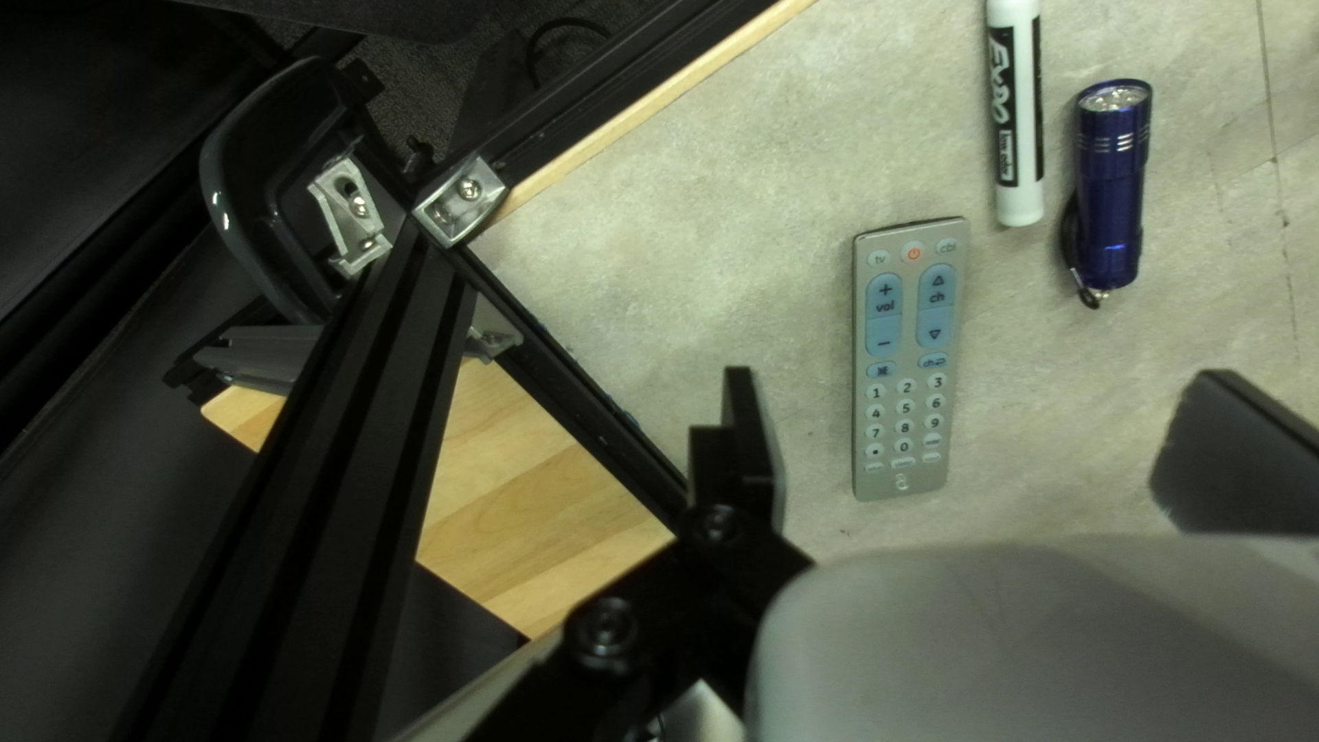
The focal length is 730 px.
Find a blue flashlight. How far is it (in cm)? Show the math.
Pixel: (1101, 220)
Edges: (1095, 308), (1113, 80)
Size in the image = √((1113 − 1095)² + (308 − 80)²) = 229 px
Actual size ≈ 9.8 cm
Distance from the camera = focal length × actual size / size in the image = 730 × 9.8 / 229 = 31.2 cm
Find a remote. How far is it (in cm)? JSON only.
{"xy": [909, 256], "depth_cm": 30.8}
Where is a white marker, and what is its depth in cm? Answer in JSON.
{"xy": [1014, 88], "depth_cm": 27.3}
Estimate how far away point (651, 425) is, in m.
0.375
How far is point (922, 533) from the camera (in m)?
0.449
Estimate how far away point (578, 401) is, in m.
0.340
